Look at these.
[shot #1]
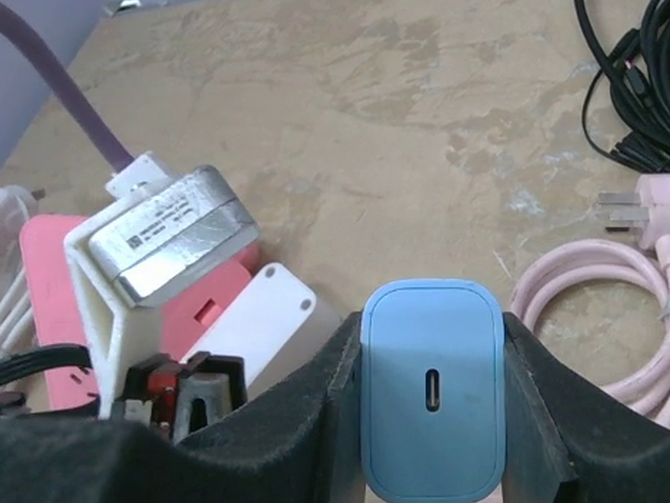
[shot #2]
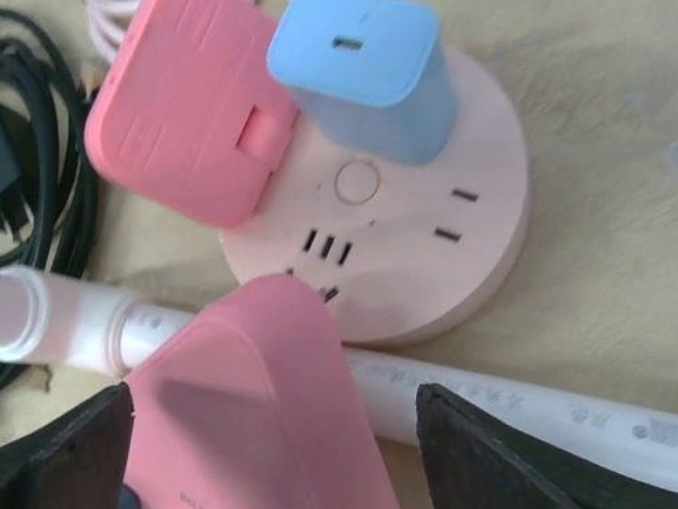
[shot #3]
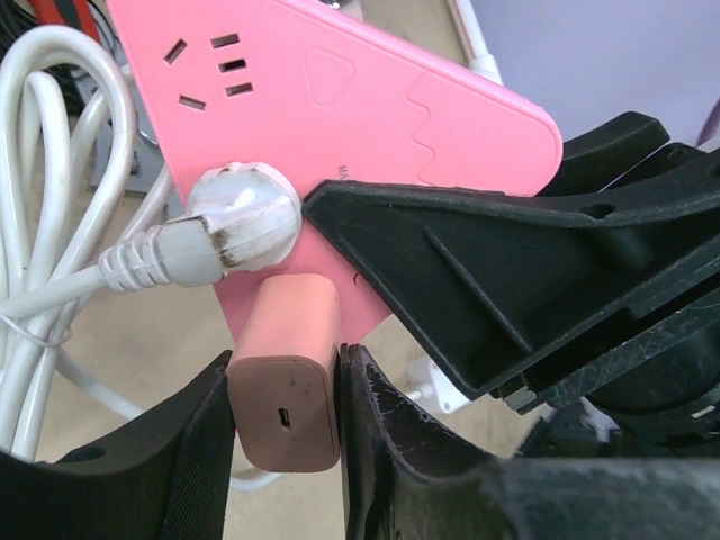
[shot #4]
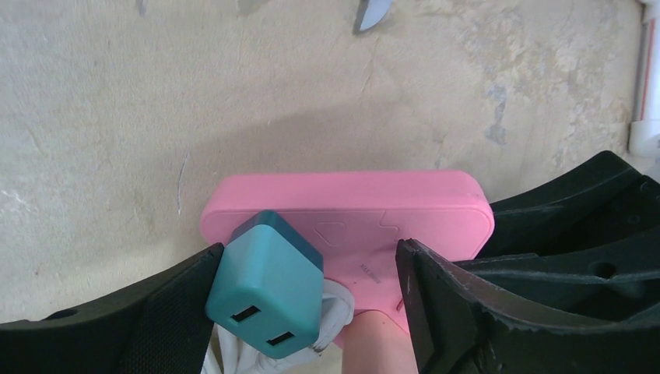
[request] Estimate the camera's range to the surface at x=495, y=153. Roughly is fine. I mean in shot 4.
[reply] 324 millimeters
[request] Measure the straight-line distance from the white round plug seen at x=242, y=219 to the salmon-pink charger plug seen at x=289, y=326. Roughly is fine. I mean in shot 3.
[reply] 31 millimeters
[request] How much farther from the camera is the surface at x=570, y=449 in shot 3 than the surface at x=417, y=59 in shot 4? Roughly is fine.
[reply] 261 millimeters
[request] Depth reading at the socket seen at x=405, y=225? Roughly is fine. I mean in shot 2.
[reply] 184 millimeters
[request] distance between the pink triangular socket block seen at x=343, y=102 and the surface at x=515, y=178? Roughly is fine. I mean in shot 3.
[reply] 54 millimeters
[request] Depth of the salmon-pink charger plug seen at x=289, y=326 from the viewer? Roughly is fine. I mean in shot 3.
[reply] 127 millimeters
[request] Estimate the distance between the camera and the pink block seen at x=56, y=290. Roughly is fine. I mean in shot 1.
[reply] 397 millimeters
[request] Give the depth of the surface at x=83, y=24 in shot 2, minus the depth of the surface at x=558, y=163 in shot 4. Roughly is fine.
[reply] -97 millimeters
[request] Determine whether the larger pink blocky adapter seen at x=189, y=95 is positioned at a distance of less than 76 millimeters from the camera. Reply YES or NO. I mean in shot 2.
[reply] NO
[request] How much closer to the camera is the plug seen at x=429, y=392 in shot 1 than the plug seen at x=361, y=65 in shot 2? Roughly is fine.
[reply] 32 millimeters
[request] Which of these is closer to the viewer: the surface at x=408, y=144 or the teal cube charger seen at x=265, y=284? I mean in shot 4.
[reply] the teal cube charger seen at x=265, y=284
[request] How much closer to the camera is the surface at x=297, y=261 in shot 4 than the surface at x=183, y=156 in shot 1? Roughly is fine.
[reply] 384 millimeters
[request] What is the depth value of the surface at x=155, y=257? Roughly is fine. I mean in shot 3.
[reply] 122 millimeters
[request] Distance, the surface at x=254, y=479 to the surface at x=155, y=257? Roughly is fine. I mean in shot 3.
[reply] 256 millimeters
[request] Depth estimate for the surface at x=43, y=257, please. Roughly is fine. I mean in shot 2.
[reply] 235 millimeters
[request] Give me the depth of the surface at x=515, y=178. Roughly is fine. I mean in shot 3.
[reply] 144 millimeters
